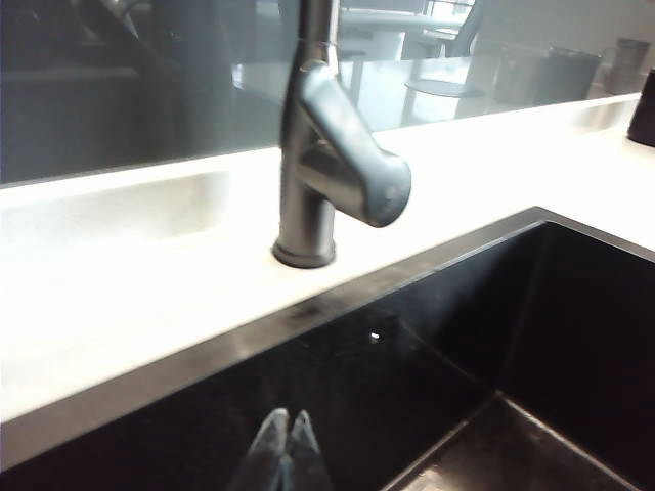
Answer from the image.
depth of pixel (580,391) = 0.44 m
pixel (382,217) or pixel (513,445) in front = Pixel (382,217)
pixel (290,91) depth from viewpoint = 0.28 m
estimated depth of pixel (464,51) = 0.49 m
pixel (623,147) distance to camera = 0.73 m
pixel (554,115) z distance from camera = 0.66 m
